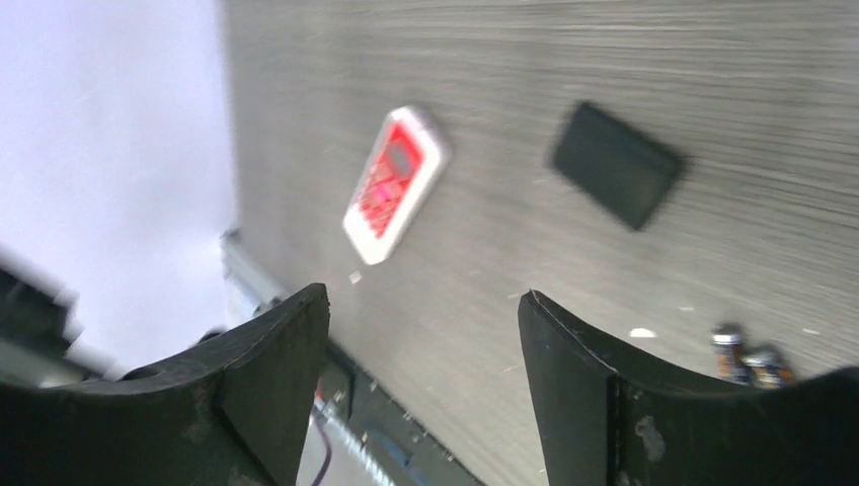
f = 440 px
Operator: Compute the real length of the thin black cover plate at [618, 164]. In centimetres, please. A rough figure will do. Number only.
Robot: 6
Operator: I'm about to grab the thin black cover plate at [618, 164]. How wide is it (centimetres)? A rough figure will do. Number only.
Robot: 4
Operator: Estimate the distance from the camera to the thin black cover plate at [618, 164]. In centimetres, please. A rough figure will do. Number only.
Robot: 20
